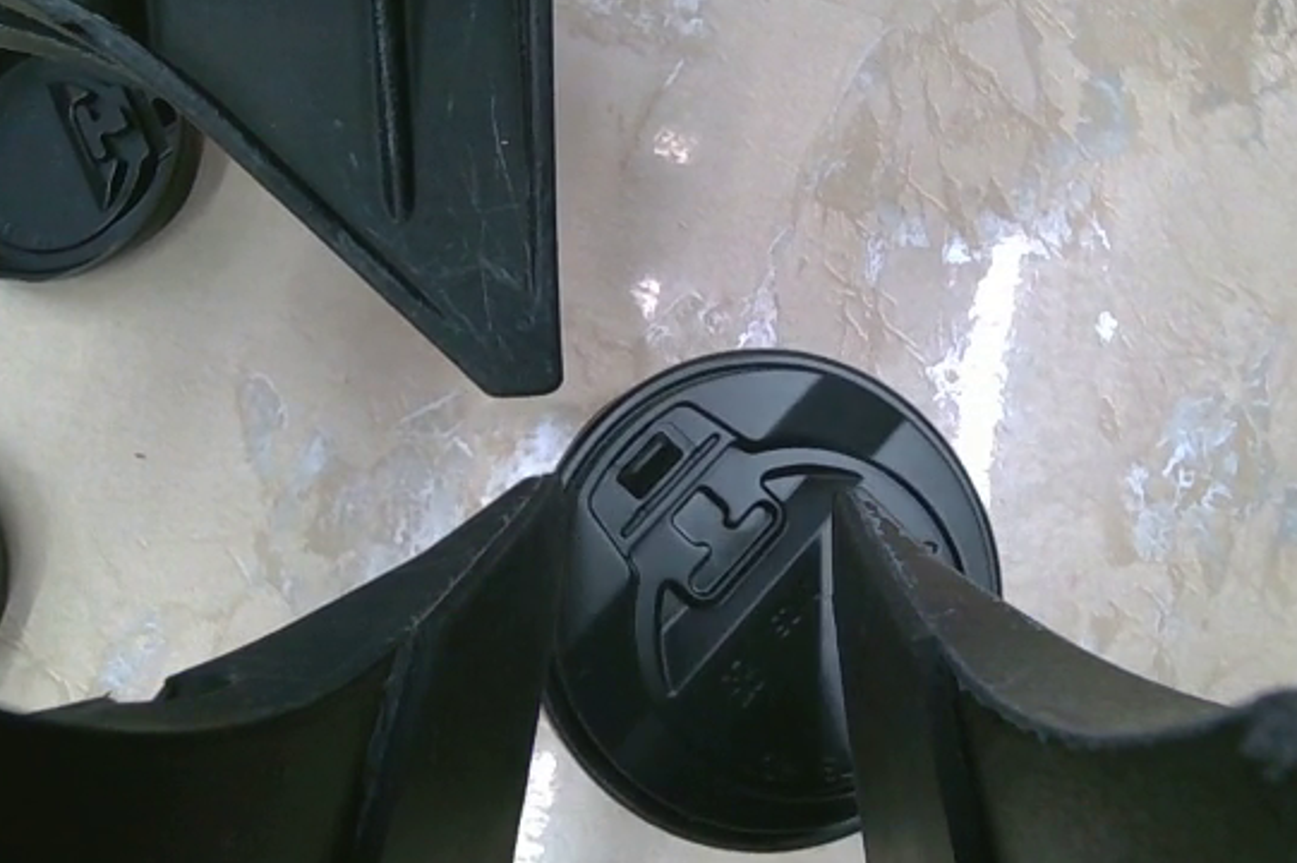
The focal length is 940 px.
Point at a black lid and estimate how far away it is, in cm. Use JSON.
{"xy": [696, 698], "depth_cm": 15.9}
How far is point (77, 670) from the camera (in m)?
0.27
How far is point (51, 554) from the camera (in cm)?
27.3
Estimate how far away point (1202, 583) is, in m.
0.29
